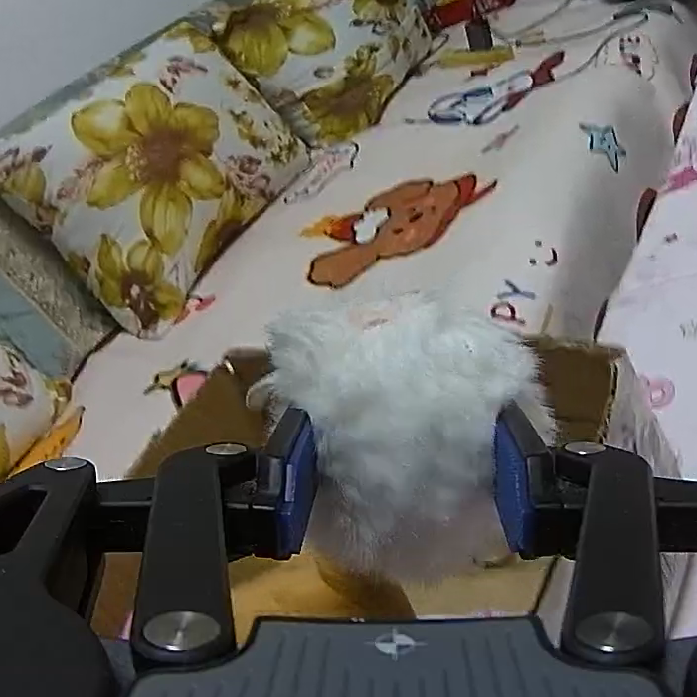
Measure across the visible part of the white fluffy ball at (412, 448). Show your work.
Physical size ≈ 5.0 cm
Edges: (372, 303), (448, 576)
Apparent size = √((448 - 372)² + (576 - 303)²) = 283 px
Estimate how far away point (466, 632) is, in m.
0.057
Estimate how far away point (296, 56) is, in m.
1.225
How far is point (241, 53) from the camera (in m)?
1.195
